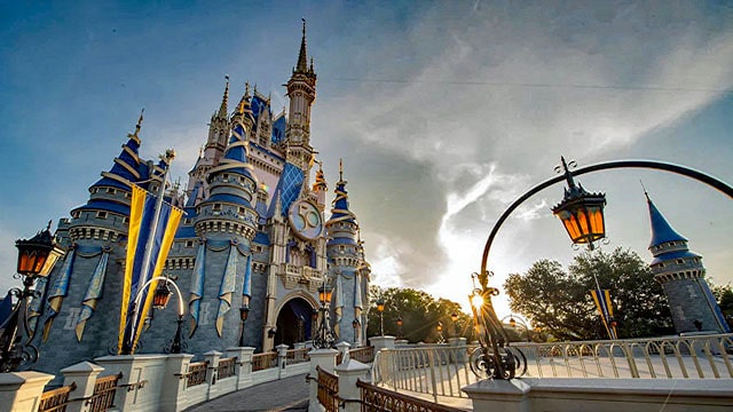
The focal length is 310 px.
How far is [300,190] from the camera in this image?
3250 cm

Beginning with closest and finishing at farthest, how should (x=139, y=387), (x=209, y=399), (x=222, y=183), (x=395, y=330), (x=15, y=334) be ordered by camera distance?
1. (x=15, y=334)
2. (x=139, y=387)
3. (x=209, y=399)
4. (x=222, y=183)
5. (x=395, y=330)

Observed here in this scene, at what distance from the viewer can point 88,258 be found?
21719 millimetres

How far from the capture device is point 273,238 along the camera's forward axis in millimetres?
27344

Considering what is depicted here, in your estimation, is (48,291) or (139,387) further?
(48,291)

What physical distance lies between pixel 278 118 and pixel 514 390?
48.5 metres

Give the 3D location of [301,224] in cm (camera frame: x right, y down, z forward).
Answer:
(-616, 180, 2972)

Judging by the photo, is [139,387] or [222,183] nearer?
[139,387]

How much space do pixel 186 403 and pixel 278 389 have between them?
11.4 feet

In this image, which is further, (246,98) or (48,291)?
(246,98)

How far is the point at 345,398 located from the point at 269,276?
857 inches

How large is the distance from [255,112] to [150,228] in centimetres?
2865

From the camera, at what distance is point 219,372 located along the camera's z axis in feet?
42.0

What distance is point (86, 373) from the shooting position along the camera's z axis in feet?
21.8

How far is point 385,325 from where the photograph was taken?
1924 inches

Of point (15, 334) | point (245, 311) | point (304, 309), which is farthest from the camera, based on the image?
point (304, 309)

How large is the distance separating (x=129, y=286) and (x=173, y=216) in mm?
3785

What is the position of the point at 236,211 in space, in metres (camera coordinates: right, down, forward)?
(-9.56, 0.38, 22.95)

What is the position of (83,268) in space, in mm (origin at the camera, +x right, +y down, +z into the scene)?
(-19401, 4272, 21359)

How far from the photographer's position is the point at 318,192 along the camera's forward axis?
3984 centimetres

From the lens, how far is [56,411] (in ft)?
20.4

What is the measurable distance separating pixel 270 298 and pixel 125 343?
37.3 ft

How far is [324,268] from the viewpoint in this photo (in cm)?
2967
